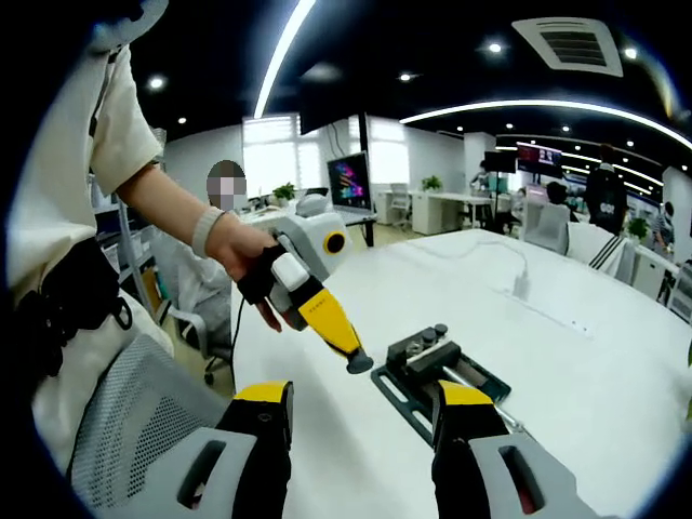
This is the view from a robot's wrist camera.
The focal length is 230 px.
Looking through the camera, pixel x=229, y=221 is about 234mm away.
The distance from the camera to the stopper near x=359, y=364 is 143mm.
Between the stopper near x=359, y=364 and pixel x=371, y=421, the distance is 139mm.
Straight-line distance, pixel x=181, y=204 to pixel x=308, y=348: 288mm.
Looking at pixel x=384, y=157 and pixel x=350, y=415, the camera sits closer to pixel x=350, y=415.
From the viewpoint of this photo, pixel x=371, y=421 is 226mm away.
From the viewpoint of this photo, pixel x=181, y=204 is 218mm away.
